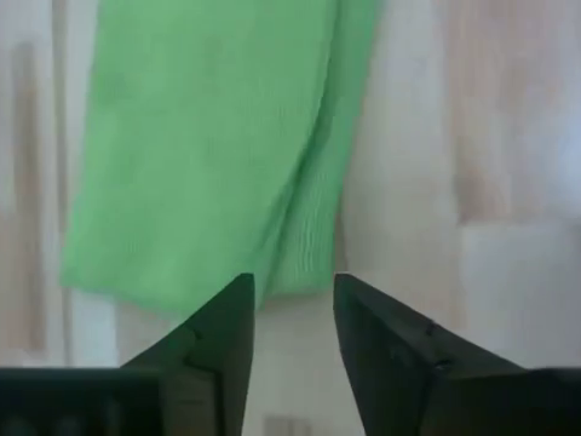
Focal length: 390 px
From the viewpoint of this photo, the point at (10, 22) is 255 mm away.
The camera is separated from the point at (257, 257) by 178 mm.
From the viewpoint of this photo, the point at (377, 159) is 164 mm away.
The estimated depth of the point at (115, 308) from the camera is 211 mm.
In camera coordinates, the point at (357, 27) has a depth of 168 mm.
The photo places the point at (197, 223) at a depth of 192 mm.
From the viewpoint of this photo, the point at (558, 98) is 143 mm away.
